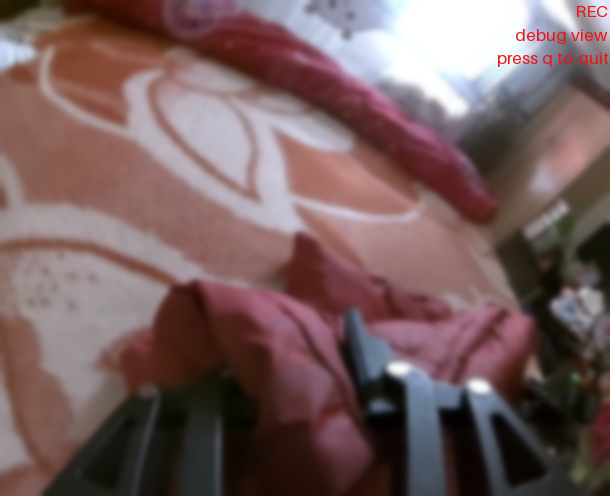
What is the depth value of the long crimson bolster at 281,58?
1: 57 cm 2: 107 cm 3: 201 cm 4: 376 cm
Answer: 1: 57 cm
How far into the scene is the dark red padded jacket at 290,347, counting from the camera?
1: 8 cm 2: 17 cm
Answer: 1: 8 cm
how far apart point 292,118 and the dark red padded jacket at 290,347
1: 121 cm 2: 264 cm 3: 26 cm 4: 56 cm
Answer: 4: 56 cm
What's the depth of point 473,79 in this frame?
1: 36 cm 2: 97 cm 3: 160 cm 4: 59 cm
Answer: 3: 160 cm
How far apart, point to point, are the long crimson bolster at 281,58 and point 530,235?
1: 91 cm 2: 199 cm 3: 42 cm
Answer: 2: 199 cm
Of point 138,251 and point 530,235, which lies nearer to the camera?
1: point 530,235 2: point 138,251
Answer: 2: point 138,251
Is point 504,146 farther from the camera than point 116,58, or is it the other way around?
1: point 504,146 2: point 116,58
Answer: 1: point 504,146
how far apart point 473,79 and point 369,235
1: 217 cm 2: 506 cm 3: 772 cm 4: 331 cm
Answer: 1: 217 cm
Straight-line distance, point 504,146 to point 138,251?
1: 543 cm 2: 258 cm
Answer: 2: 258 cm
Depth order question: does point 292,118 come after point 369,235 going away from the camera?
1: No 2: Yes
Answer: 2: Yes
